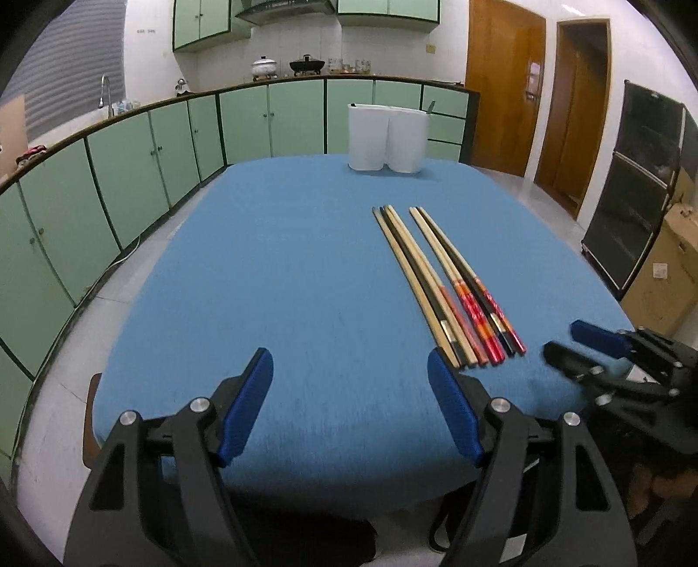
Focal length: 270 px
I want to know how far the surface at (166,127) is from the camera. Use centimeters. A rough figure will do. 119 centimeters
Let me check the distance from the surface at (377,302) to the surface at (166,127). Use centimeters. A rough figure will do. 186 centimeters
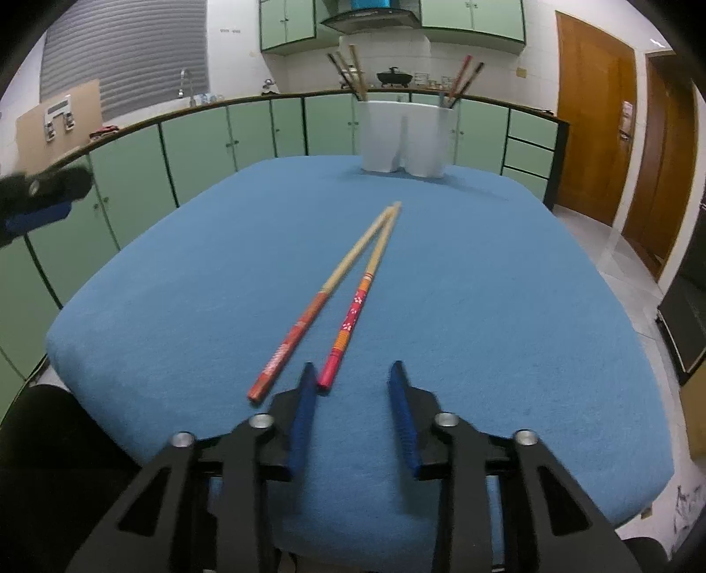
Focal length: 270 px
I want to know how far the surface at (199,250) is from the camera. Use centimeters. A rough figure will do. 24 centimeters
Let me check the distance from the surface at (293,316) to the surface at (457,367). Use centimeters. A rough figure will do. 10 centimeters
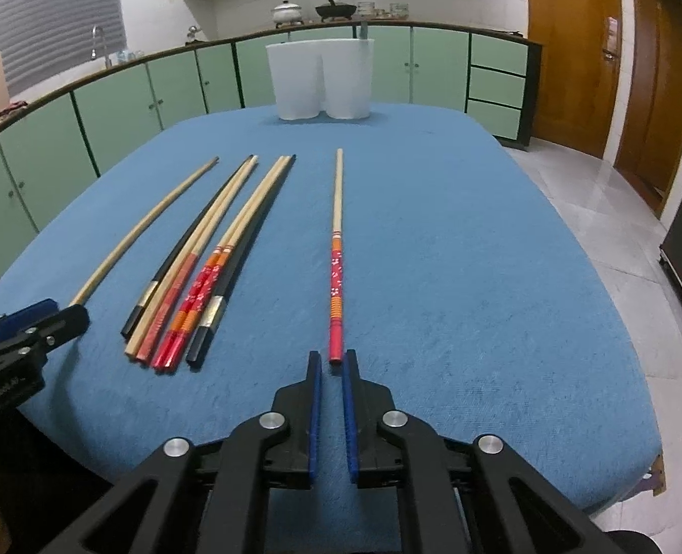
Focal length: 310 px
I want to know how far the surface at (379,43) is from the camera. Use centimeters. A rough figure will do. 156 centimeters
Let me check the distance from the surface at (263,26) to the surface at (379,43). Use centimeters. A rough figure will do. 129 centimeters
